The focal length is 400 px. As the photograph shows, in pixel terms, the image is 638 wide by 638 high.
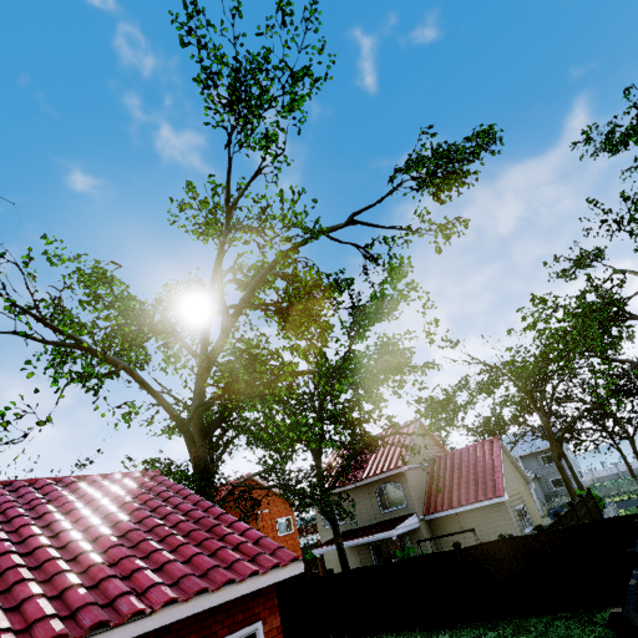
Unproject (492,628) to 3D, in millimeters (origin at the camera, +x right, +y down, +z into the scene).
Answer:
(5444, 9686, 11855)

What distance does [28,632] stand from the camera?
5.24m

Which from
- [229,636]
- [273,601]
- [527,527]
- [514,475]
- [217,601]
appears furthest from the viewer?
[514,475]

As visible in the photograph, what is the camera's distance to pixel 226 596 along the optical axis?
22.6 feet

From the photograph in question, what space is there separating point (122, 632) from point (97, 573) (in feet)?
4.20

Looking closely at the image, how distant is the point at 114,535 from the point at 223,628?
280 cm

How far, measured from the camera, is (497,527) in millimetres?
21527

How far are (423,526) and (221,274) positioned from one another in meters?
19.6

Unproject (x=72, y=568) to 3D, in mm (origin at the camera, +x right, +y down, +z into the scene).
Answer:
(-4048, 4157, 6755)

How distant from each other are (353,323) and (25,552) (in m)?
11.3

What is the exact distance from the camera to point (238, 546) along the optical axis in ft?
27.5

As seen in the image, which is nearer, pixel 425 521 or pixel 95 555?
pixel 95 555

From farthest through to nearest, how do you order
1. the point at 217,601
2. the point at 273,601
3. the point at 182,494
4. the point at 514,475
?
1. the point at 514,475
2. the point at 182,494
3. the point at 273,601
4. the point at 217,601

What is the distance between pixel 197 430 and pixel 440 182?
18621 millimetres

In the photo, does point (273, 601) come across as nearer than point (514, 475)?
Yes

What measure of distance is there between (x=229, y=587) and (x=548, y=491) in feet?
184

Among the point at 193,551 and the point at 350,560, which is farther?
the point at 350,560

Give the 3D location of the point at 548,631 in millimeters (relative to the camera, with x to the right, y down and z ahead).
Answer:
(6436, 8738, 10512)

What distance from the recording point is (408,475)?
24887 mm

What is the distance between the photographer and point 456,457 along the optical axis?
26.1 metres

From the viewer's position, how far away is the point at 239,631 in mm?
7364

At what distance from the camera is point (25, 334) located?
13.3 metres

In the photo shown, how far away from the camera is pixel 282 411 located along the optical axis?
14676mm
